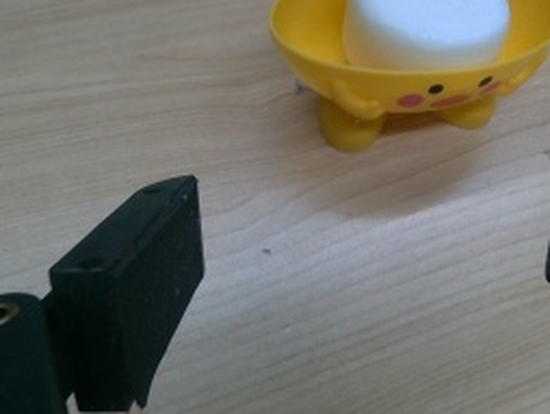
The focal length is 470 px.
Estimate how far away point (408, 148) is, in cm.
21.9
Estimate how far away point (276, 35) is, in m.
0.17
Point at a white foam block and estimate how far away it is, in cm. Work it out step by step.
Pixel: (425, 7)
Endpoints: (347, 9), (509, 9)
Size in the image = 509 − 347 = 162 px
Actual size ≈ 6.3 cm
Depth = focal length × actual size ÷ size in the image = 470 × 6.3 ÷ 162 = 18.3 cm
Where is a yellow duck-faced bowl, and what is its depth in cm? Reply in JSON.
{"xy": [373, 87], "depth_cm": 17.2}
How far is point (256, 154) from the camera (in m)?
0.21
